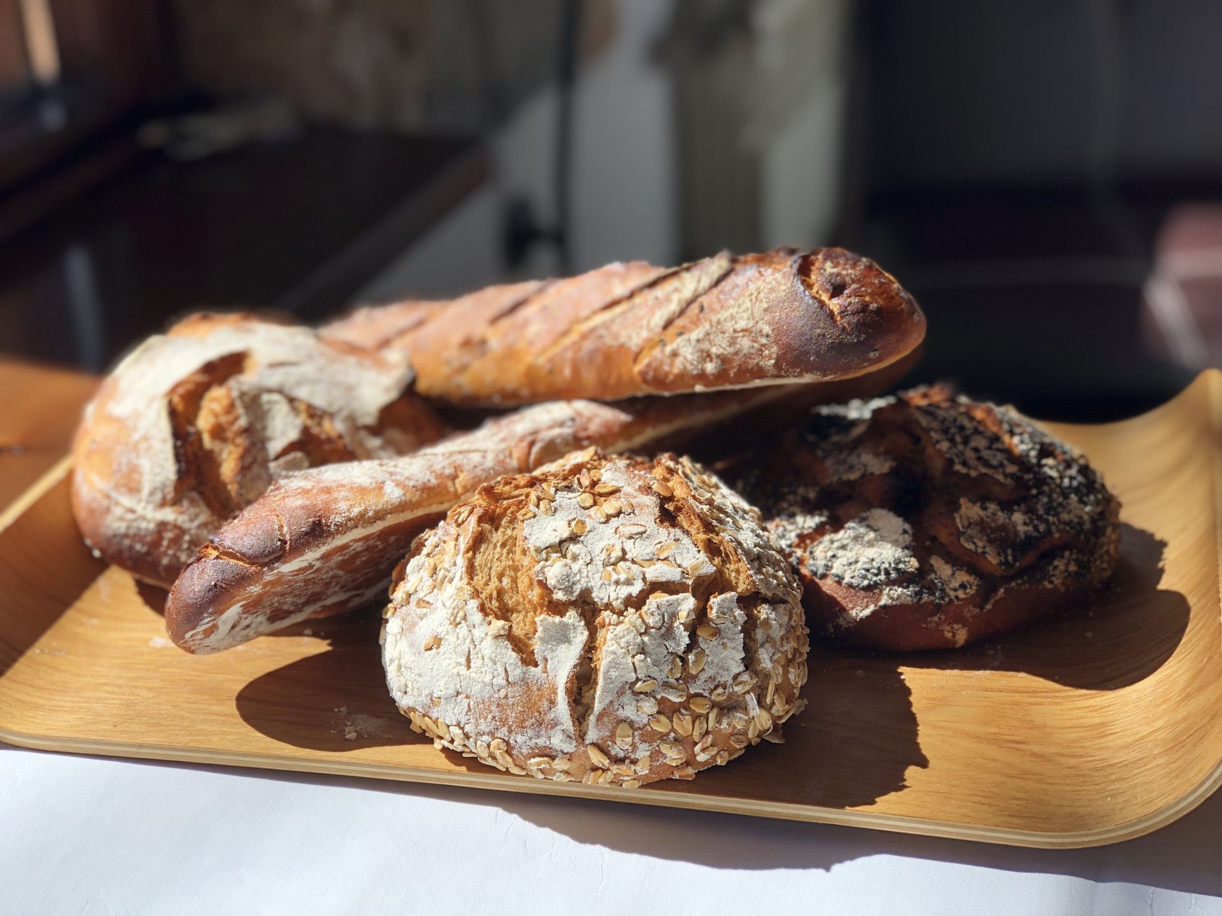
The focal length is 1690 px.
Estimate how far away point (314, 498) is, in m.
0.455
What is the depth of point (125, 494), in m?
0.504
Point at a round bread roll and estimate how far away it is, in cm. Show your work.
Pixel: (599, 625)
Edge pixels: (383, 629), (800, 618)
Size in pixels = √((800 - 383)² + (629 - 618)²) = 417 px
Real size ≈ 10.7 cm
Depth = focal length × real size / size in pixels = 1690 × 10.7 / 417 = 43.4 cm
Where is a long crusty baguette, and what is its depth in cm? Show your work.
Pixel: (409, 493)
Edge pixels: (165, 609), (898, 364)
Size in pixels = √((898 - 165)² + (609 - 364)²) = 773 px
Real size ≈ 21.3 cm
Depth = focal length × real size / size in pixels = 1690 × 21.3 / 773 = 46.6 cm
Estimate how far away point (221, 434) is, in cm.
50.5
